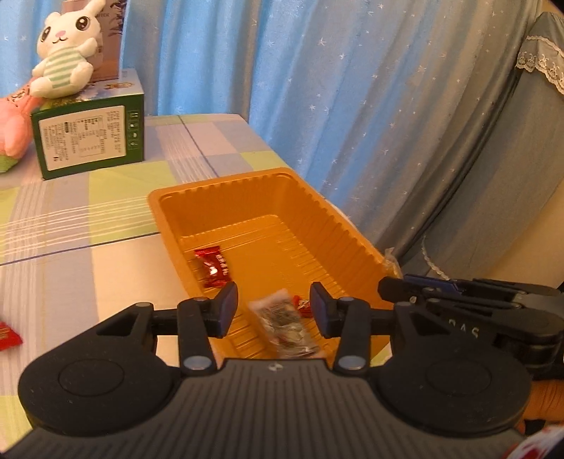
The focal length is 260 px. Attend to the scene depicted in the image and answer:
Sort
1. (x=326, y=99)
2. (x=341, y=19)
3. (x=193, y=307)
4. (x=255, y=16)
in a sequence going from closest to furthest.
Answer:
(x=193, y=307)
(x=255, y=16)
(x=341, y=19)
(x=326, y=99)

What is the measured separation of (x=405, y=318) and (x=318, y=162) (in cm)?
90.9

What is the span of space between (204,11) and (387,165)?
87.0 centimetres

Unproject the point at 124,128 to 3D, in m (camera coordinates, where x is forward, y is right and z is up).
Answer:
(0.365, -0.248, 0.156)

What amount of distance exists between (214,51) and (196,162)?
1.302ft

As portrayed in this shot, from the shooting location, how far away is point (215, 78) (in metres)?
0.66

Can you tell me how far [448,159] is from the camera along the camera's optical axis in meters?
0.98

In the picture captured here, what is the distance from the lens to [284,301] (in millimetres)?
269

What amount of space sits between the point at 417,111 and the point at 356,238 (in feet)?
2.64

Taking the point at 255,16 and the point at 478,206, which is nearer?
the point at 255,16

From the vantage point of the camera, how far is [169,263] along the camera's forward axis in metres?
0.29

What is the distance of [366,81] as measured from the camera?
0.75 metres

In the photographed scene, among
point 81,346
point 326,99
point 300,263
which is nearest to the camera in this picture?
point 81,346

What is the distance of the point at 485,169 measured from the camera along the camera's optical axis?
2.626 feet

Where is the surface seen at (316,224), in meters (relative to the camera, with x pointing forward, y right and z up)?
(0.354, 0.055, -0.001)

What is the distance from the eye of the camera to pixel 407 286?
0.17 metres

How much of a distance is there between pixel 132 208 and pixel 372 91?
32.29 inches

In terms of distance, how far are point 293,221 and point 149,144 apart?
0.33 metres

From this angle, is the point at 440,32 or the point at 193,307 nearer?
the point at 193,307

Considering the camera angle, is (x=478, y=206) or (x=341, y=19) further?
(x=478, y=206)

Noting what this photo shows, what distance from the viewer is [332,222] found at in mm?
334

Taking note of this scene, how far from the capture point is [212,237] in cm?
34.0

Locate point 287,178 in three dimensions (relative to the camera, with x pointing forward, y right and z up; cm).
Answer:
(38.2, 1.8, 6.5)
